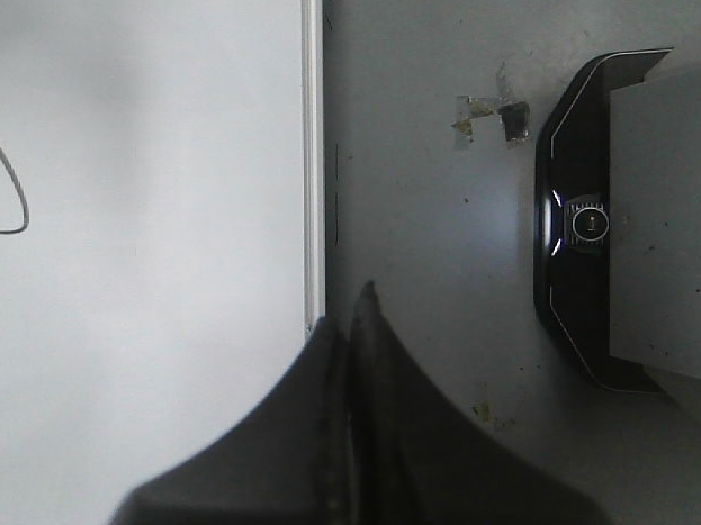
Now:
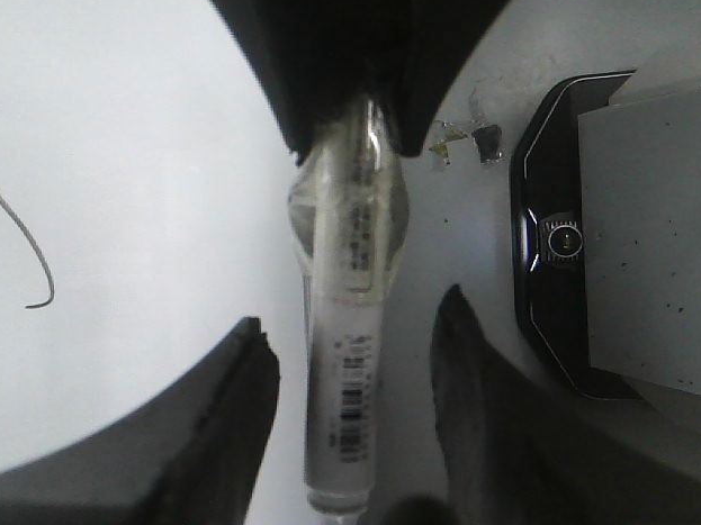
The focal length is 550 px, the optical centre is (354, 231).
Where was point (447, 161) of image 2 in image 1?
[470, 138]
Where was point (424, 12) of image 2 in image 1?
moved
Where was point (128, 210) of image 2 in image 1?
[113, 141]
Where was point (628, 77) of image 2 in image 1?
[666, 53]
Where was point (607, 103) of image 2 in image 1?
[642, 80]
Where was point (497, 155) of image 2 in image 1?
[524, 134]
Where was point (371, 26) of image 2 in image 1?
moved
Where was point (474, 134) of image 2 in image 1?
[500, 111]
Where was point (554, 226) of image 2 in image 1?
[579, 208]
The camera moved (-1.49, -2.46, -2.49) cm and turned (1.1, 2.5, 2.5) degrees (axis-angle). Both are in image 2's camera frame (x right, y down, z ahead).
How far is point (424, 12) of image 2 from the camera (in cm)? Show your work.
Match in image 1: it moved, so can't triangulate
Depth by eye ≈ 8.3 cm
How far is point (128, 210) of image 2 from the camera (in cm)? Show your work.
Match in image 1: (113, 141)
Lens distortion: small
Without the rotation = (113, 141) rotated by (-1.1, -2.5, -2.5) degrees = (81, 161)
Disparity in y = 161 − 210 = -49 px
Pixels from centre = 161 − 231 = -70 px
Depth = (focal length × move down − pixels from centre × move ahead) / disparity = (550 × (-2.46) − (-70) × (-2.49)) / (-49) = (-1353 − 174.3) / (-49) = -1527.3 / (-49) = 31.2 cm
